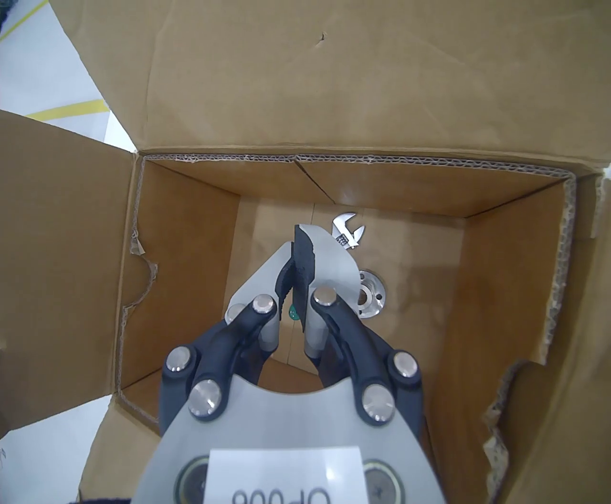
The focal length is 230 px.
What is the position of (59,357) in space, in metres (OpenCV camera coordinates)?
(-0.181, 0.086, 0.167)

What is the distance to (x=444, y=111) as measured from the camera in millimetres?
100

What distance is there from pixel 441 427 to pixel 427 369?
60 millimetres

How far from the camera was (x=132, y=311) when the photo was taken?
215 millimetres

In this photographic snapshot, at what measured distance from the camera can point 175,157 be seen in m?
0.183

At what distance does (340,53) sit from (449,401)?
0.272 m

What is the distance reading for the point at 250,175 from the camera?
0.674 ft

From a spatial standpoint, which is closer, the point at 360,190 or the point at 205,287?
the point at 360,190

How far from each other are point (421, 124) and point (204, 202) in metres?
0.241

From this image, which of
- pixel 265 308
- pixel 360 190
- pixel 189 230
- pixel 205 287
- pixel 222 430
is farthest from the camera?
pixel 205 287

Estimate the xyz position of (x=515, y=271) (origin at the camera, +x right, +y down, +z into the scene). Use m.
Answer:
(0.138, 0.016, 0.133)

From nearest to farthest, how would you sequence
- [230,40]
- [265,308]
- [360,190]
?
[265,308], [230,40], [360,190]

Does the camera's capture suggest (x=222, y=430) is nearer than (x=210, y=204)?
Yes

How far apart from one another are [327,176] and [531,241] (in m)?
0.133

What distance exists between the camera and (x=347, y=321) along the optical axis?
80 mm

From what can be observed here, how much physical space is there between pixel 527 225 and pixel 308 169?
14.1cm

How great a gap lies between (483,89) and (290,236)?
24.7cm

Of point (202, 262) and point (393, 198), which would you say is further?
point (202, 262)

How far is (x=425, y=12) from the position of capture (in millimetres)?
77

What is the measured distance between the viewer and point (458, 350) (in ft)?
0.661

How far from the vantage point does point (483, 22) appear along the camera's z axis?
72 mm

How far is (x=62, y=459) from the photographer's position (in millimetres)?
1506

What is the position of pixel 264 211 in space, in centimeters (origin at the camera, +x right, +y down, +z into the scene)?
(-4.3, -4.9, 32.8)
